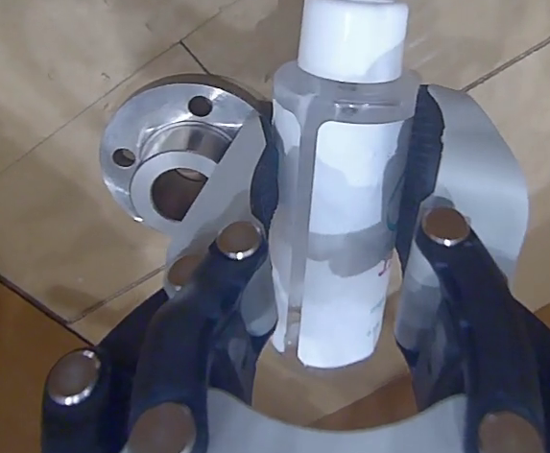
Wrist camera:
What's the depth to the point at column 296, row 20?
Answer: 0.124 m
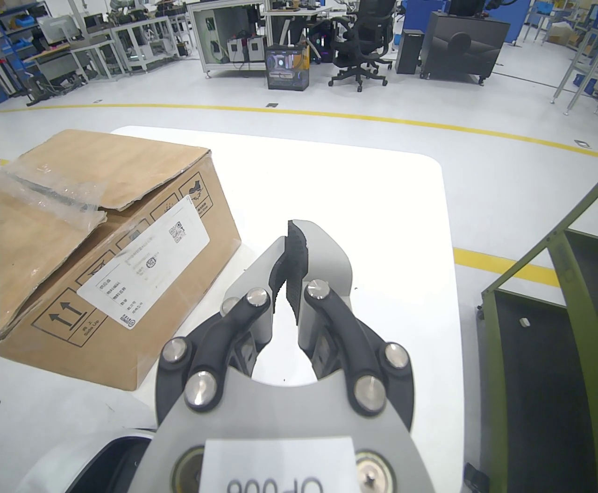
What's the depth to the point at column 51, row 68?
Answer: 3.430 m
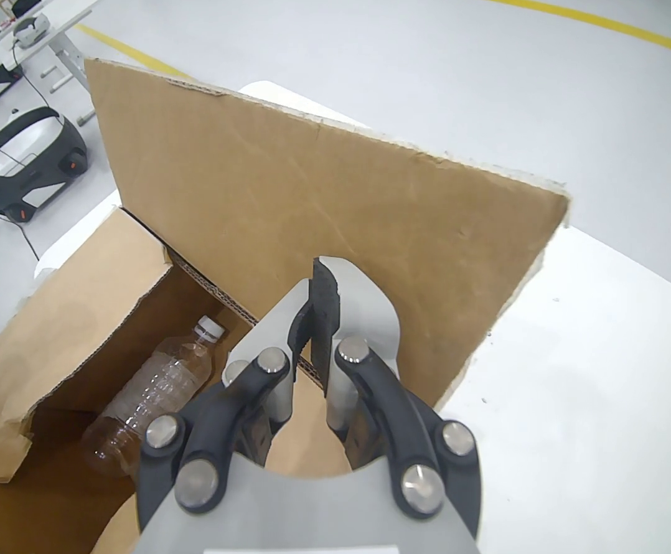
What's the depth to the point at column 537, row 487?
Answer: 0.241 m
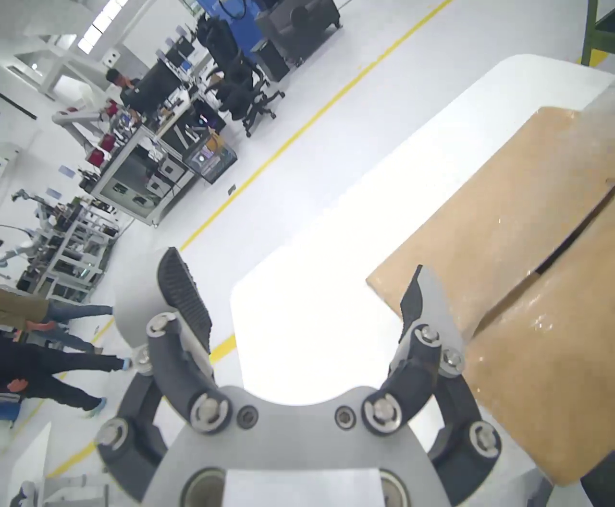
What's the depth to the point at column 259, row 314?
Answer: 0.602 m
